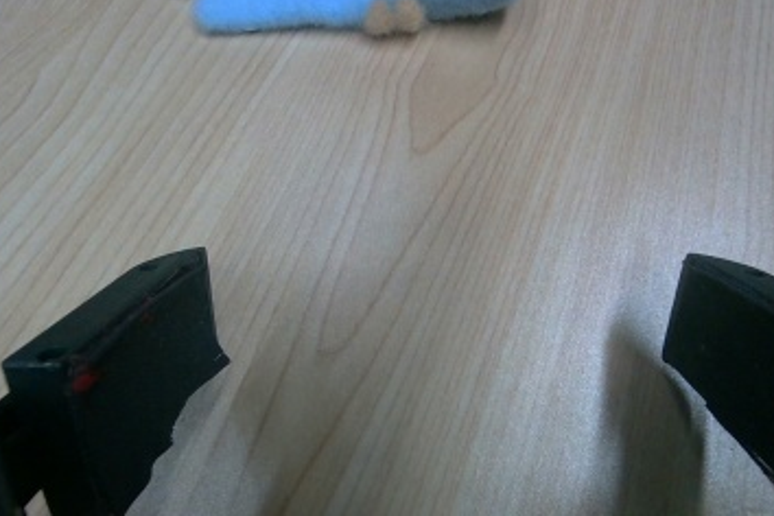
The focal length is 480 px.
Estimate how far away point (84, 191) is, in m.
0.132
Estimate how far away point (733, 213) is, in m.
0.113
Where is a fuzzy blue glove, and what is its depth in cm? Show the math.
Pixel: (232, 12)
Endpoints: (195, 13), (484, 13)
Size in pixels = 484 - 195 = 289 px
True size ~ 9.3 cm
Depth = focal length * true size / size in pixels = 480 * 9.3 / 289 = 15.4 cm
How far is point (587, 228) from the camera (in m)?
0.114
